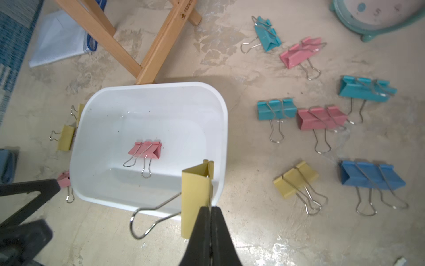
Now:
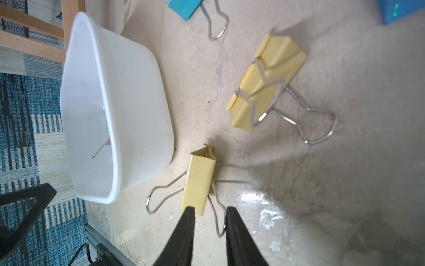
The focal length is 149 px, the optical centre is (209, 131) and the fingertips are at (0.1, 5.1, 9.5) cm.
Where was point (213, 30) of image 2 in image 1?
[273, 136]
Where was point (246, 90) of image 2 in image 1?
[286, 178]
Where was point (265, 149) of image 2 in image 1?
[286, 210]
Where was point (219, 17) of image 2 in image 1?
[279, 133]
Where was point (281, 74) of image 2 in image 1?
[306, 180]
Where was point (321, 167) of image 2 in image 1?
[311, 226]
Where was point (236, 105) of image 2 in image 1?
[280, 183]
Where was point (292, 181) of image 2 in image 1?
[296, 230]
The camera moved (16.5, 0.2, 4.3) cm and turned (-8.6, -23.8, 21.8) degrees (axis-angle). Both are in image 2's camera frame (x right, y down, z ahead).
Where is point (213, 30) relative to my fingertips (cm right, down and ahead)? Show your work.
In image 1: (273, 136)
Lens distortion: small
Without the rotation = (273, 136) rotated by (8.6, 23.8, -21.8) degrees = (361, 64)
Shift in x = 361 - 213 = 148 px
Pixels from centre = 361 - 209 = 152 px
Depth = (focal length * move right - pixels from centre * move ahead) / shift = (149 * 16.5 - 152 * 4.3) / 148 = (2458.5 - 653.6) / 148 = 1804.9 / 148 = 12.2 cm
Right of the camera ≈ 0.3 cm
Down from the camera ≈ -7.7 cm
Offset = (right, down, depth) - fingertips = (0.3, -7.7, 12.2) - (0.1, 5.1, 9.5) = (0.2, -12.8, 2.7) cm
Between the fingers? no
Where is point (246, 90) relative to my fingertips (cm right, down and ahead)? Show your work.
In image 1: (286, 178)
Lens distortion: small
Without the rotation = (286, 178) rotated by (8.6, 23.8, -21.8) degrees = (403, 110)
Shift in x = 403 - 246 = 157 px
Pixels from centre = 403 - 209 = 194 px
Depth = (focal length * move right - pixels from centre * move ahead) / shift = (149 * 16.5 - 194 * 4.3) / 157 = (2458.5 - 834.2) / 157 = 1624.3 / 157 = 10.3 cm
Right of the camera ≈ 2.5 cm
Down from the camera ≈ -2.7 cm
Offset = (right, down, depth) - fingertips = (2.5, -2.7, 10.3) - (0.1, 5.1, 9.5) = (2.4, -7.8, 0.8) cm
Between the fingers? no
